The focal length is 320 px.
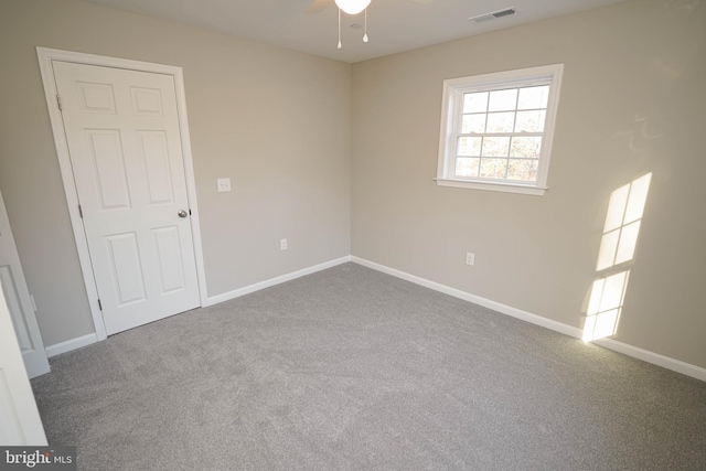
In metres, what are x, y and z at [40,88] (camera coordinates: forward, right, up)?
(2.14, -2.08, 0.97)

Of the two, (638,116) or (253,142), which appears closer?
(638,116)

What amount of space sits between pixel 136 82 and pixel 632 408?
406 cm

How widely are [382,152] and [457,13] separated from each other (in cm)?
165

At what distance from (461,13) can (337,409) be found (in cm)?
284

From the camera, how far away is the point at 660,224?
221cm

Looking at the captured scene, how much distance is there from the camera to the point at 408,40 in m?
2.96

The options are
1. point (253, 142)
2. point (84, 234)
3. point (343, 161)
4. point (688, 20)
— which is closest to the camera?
point (688, 20)

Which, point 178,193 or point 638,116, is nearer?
point 638,116

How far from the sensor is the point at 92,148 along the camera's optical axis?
7.84 ft

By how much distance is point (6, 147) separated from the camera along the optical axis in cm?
207

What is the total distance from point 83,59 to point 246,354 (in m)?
2.40

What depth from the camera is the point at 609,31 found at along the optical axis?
86.8 inches

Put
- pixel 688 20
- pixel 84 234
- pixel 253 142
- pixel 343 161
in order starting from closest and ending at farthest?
pixel 688 20 < pixel 84 234 < pixel 253 142 < pixel 343 161

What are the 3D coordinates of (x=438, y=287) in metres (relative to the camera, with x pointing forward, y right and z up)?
(3.58, 0.95, -0.57)

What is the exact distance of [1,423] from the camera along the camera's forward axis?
124 centimetres

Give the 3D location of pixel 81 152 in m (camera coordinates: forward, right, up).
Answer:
(2.35, -1.98, 0.60)

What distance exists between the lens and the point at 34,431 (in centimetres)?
133

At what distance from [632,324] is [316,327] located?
247 cm

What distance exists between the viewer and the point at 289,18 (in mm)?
2455

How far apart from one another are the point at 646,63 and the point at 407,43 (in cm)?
184

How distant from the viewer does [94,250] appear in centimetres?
251

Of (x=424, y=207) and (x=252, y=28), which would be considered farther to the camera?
(x=424, y=207)
